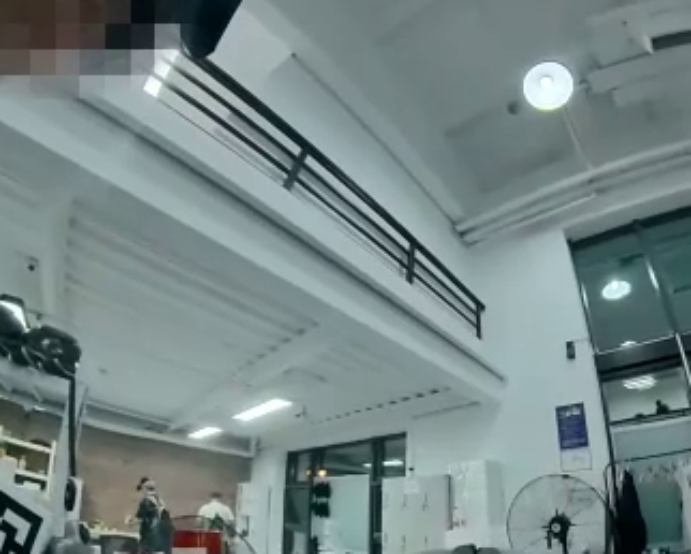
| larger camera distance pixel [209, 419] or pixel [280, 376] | pixel [209, 419] |
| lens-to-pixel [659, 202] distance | 3.18 metres |
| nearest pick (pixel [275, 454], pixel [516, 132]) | pixel [516, 132] |
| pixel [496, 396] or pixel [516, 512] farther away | pixel [496, 396] |
